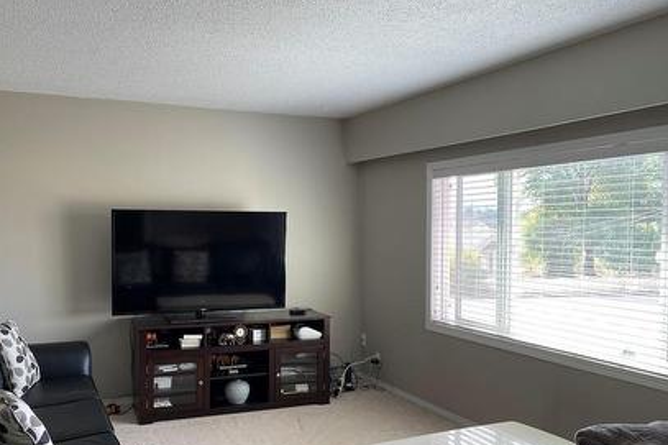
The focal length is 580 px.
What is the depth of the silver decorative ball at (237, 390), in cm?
436.7
